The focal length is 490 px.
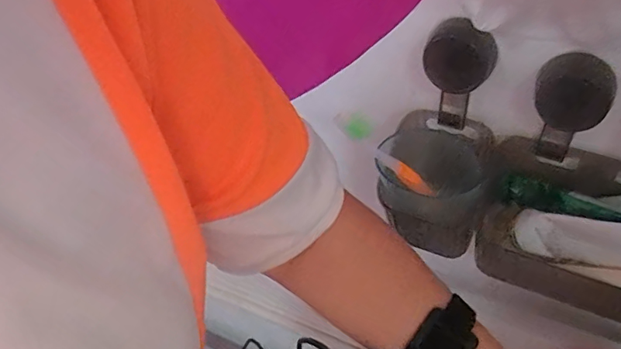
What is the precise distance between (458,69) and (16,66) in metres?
0.32

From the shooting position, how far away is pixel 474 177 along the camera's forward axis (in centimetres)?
42.9

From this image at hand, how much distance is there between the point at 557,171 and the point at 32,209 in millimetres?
405

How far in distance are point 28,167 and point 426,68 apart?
325 mm

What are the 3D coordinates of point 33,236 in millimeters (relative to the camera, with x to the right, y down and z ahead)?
(-88, 20, 175)

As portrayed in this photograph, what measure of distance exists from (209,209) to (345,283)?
0.397 ft

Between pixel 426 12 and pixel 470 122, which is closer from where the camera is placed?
pixel 426 12

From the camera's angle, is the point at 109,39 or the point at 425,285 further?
the point at 425,285

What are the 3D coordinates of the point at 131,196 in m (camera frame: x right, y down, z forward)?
(-0.068, 0.008, 0.202)

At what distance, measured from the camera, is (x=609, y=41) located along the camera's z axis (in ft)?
1.04

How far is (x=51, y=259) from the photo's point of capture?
7.00 inches

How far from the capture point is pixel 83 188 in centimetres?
18.5

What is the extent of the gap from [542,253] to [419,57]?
0.20 meters

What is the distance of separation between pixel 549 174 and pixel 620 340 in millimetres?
211

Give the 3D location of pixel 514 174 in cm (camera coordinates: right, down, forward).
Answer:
(20.0, 0.1, 45.5)

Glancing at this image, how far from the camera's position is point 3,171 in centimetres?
16.6

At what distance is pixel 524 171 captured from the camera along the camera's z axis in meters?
0.45

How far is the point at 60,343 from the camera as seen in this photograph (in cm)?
18.1

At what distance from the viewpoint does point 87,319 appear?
0.614ft

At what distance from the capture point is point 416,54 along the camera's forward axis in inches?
16.58

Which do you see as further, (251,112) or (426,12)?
(426,12)

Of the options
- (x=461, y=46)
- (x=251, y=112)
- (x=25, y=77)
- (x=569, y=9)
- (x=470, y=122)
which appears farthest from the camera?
(x=470, y=122)

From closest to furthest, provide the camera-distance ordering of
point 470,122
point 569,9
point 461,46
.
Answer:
point 569,9 < point 461,46 < point 470,122
